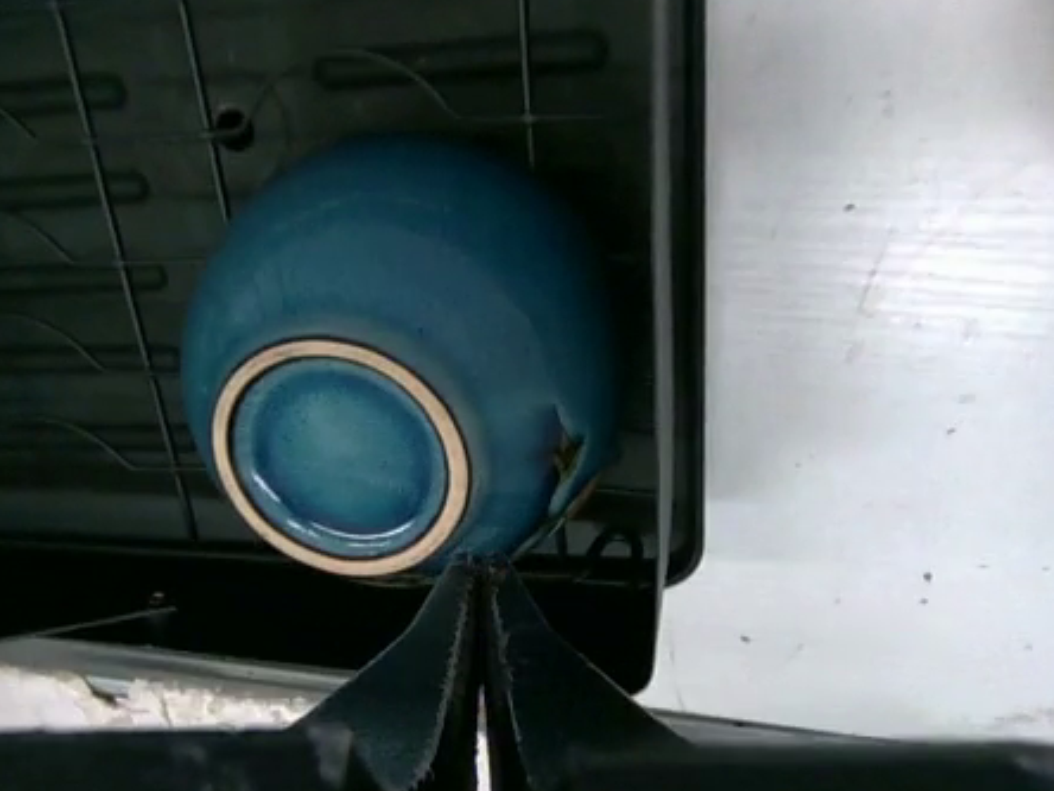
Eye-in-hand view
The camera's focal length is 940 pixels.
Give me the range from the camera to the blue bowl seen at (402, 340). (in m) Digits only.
0.206
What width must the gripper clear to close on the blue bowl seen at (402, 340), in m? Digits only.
0.110
